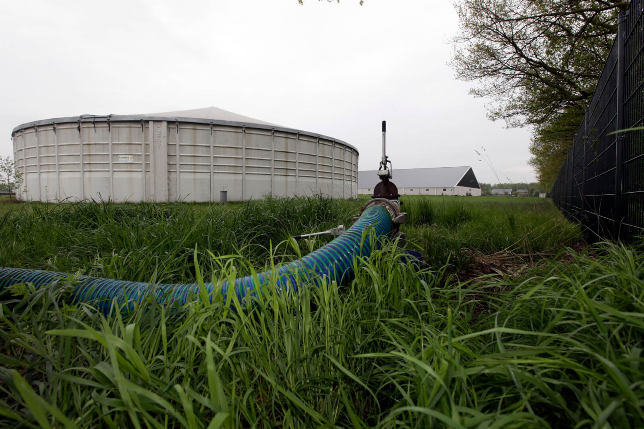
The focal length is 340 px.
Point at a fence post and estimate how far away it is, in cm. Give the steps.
Pixel: (620, 123)
Edges: (616, 239), (622, 11)
Span in pixels = √((622 - 616)² + (239 - 11)²) = 228 px
Physical span ≈ 190.0 cm
Distance = focal length × physical span / span in pixels = 340 × 190.0 / 228 = 283.3 cm
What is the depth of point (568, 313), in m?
1.830
